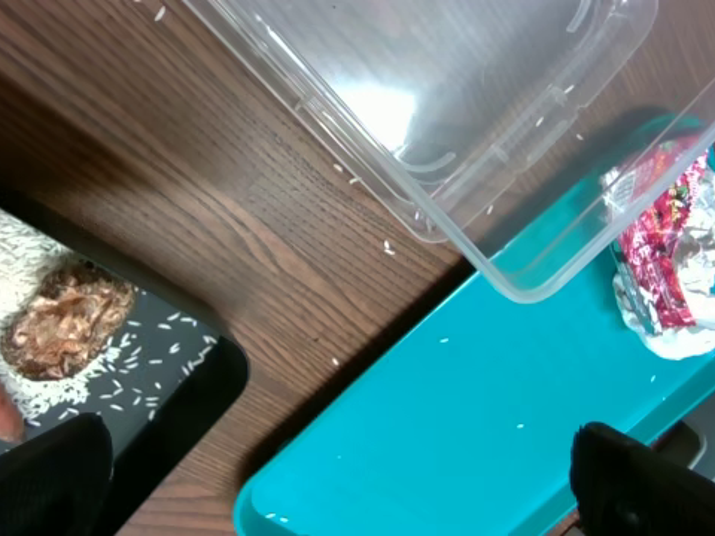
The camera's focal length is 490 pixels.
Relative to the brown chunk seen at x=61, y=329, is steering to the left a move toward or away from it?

Toward

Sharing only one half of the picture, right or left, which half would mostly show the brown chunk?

Left

